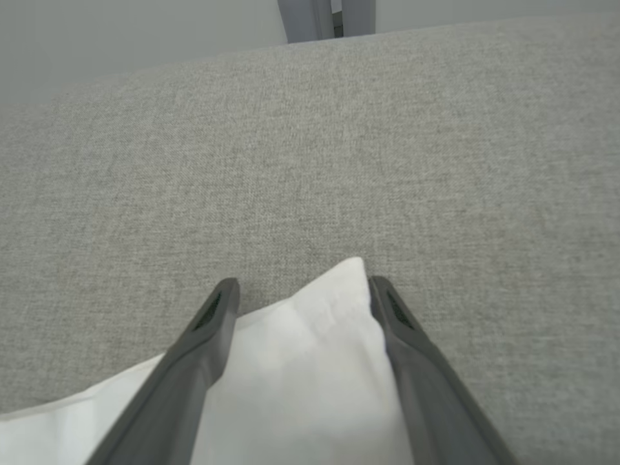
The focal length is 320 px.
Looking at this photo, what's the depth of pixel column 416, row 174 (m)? 0.139 m
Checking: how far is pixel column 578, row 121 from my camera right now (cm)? 13.9 cm
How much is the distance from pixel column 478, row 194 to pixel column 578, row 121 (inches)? 2.3 in
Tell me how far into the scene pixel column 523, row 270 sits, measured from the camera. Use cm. 11.8 cm
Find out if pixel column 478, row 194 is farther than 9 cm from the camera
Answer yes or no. yes
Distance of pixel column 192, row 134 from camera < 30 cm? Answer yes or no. yes
